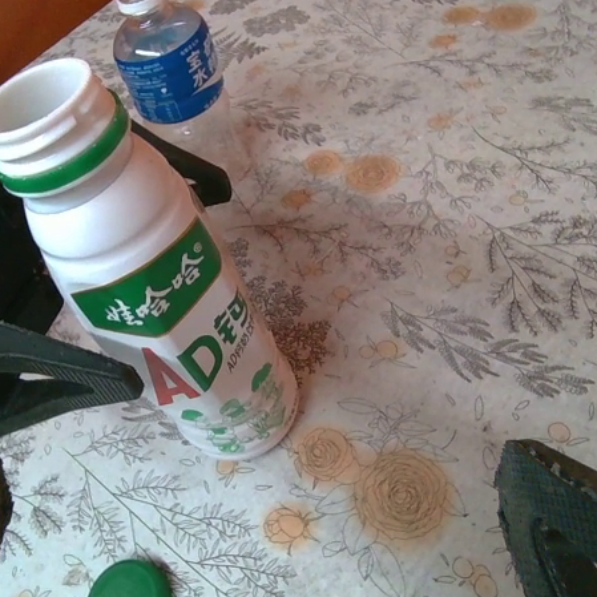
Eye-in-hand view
Prompt: To centre the bottle at 129,246, which direction would be productive to pan, right or left?
Response: left

Prompt: Would the left arm have the shorter reach to the bottle at 129,246, if arms stood at the photo's left and right edges?
Response: yes

Prompt: Pulling the green cap at 132,585 toward the side edge of the photo it's closest to: right or left?
Response: left

Prompt: As the wrist camera sees it, which direction, right or left, takes the gripper away from contact with the green cap at 132,585?
Response: right

